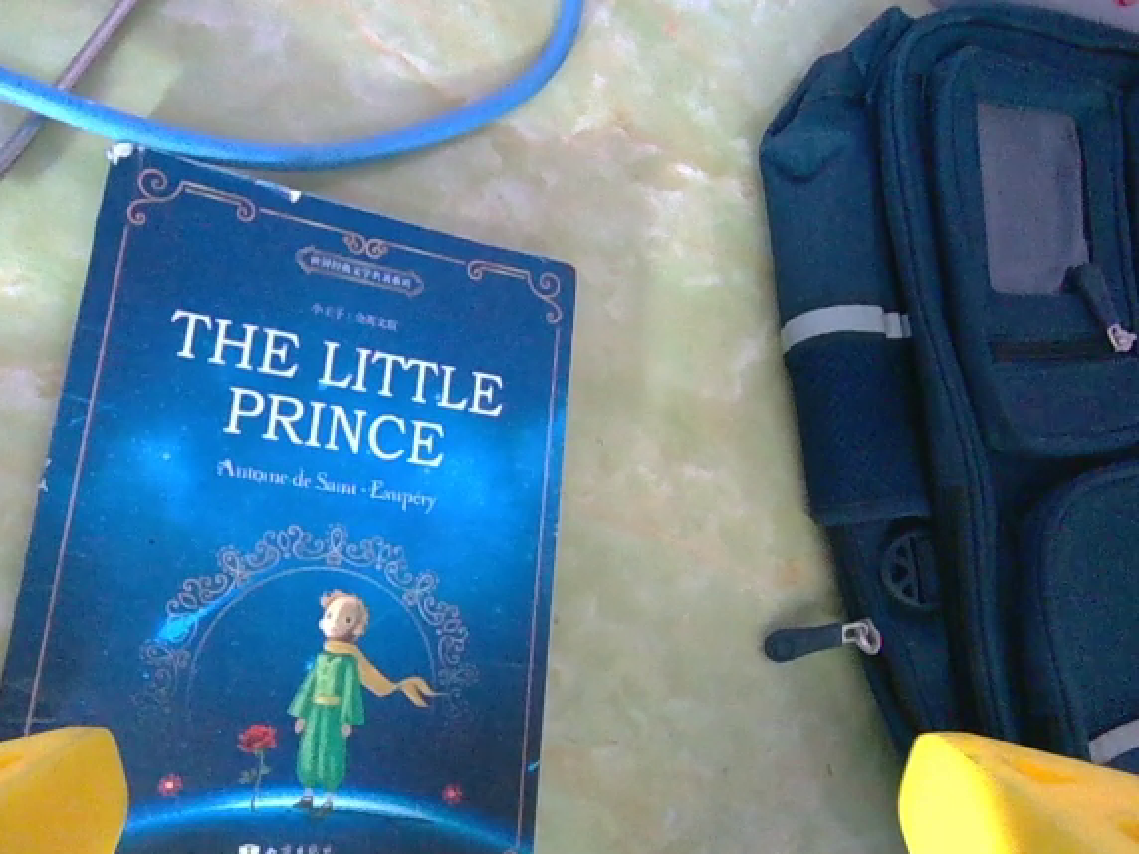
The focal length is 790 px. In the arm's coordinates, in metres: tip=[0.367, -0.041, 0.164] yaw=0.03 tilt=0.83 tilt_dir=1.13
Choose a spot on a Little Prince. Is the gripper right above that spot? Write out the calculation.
Little Prince: at (323, 578)
Where the gripper would land: (295, 672)
Error right in the image ~ 0.007 m
Error up in the image ~ 0.027 m
Image right, in the arm's axes = (cos(yaw), sin(yaw)) = (cos(0.03), sin(0.03)) = (1.000, 0.030)
Image up, in the arm's axes = (-sin(yaw), cos(yaw)) = (-0.030, 1.000)
Move = error right * image right + error up * image up = 0.007 * (1.000, 0.030) + 0.027 * (-0.030, 1.000) = (0.006, 0.027) m
Goal = tip + move = (0.367, -0.041) + (0.006, 0.027) = (0.373, -0.014) m
Distance to move = sqrt(0.006**2 + 0.027**2) = 0.028 m
Lined up (within 0.02 m)? 0.028 >= 0.02, so no
